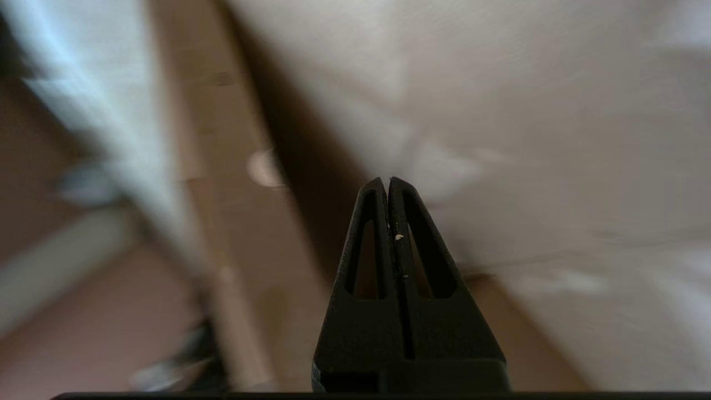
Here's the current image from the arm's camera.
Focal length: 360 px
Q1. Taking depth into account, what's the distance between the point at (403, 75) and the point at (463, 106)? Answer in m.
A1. About 0.042 meters.

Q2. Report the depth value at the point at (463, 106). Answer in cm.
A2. About 21.3 centimeters.

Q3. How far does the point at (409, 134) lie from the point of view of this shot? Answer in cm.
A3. About 24.7 centimeters.

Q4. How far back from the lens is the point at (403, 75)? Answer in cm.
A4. About 22.3 centimeters.

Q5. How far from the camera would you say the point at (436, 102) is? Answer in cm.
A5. About 22.1 centimeters.

